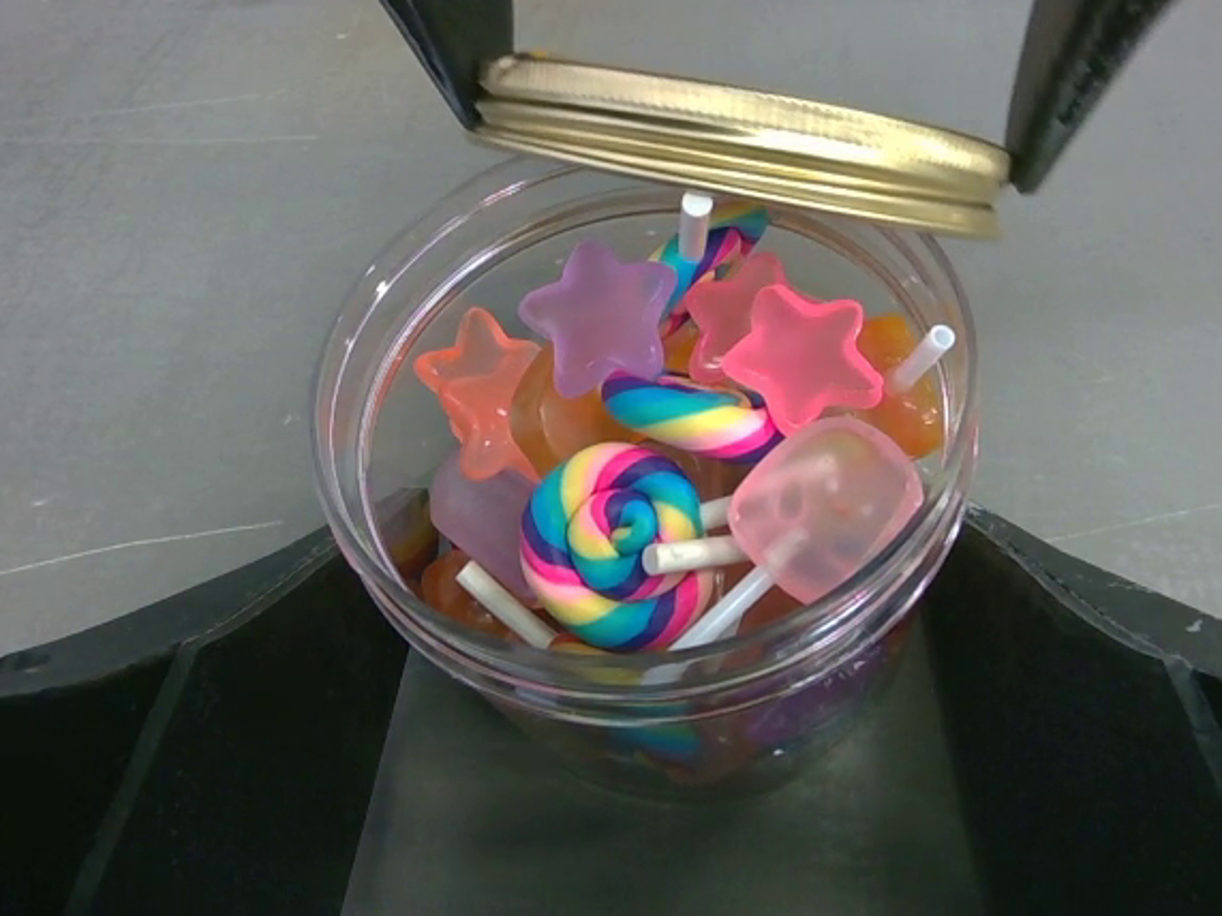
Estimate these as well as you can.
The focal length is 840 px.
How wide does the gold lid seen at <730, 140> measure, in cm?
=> 1.2
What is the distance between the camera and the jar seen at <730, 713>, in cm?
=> 9.3
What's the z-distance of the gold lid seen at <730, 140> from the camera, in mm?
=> 101
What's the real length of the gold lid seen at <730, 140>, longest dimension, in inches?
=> 2.9
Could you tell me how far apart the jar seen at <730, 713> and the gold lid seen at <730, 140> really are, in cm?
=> 6.7
